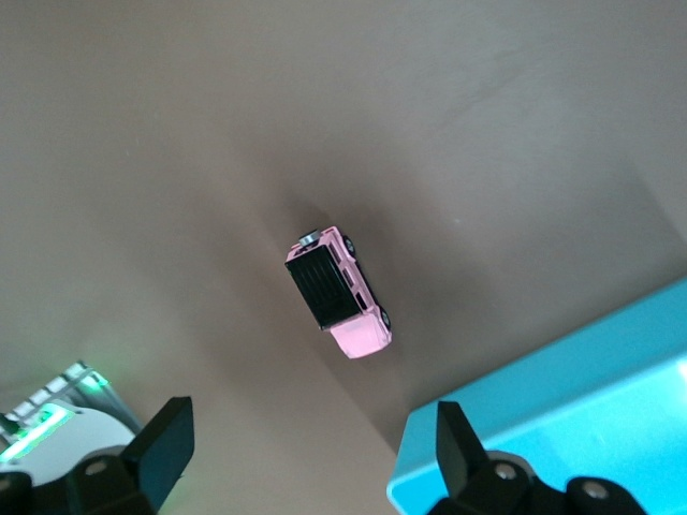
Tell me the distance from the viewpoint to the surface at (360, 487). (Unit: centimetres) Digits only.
47.1
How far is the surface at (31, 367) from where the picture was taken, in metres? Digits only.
0.516
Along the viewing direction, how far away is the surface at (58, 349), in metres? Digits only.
0.500
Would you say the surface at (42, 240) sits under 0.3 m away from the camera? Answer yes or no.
no
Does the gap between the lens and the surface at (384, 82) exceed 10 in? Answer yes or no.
yes
